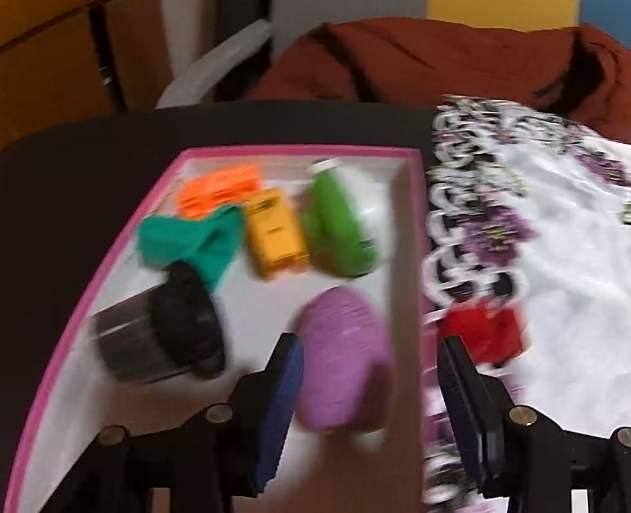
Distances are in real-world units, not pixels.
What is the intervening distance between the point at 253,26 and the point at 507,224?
2.700 feet

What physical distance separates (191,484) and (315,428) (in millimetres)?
94

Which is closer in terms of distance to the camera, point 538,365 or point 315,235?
point 538,365

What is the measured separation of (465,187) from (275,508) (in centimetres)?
24.8

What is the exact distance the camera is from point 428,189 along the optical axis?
0.881 ft

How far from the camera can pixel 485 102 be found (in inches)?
14.24

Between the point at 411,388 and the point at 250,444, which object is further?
the point at 411,388

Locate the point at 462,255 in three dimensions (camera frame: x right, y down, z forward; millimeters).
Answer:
(92, 0, 222)

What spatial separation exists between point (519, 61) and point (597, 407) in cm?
64.2

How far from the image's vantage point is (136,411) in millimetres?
171

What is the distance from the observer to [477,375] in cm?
8.8

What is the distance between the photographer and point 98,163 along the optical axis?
1.194 ft

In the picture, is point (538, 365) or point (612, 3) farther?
point (612, 3)

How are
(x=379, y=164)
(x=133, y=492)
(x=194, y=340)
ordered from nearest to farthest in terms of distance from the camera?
(x=133, y=492) < (x=194, y=340) < (x=379, y=164)

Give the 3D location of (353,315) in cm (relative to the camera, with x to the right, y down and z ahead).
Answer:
(1.7, 2.7, 16.8)

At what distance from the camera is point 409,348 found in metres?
0.183

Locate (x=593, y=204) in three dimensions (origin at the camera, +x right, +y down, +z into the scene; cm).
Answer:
(23.1, -4.3, 24.7)

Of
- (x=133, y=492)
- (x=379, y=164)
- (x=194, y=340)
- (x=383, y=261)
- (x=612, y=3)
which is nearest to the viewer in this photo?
(x=133, y=492)

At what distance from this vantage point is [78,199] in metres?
0.321

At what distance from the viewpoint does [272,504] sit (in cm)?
13.7

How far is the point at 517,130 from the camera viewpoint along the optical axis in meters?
0.330

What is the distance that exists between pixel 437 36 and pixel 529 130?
1.309 ft

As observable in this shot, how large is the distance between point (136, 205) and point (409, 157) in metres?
0.232
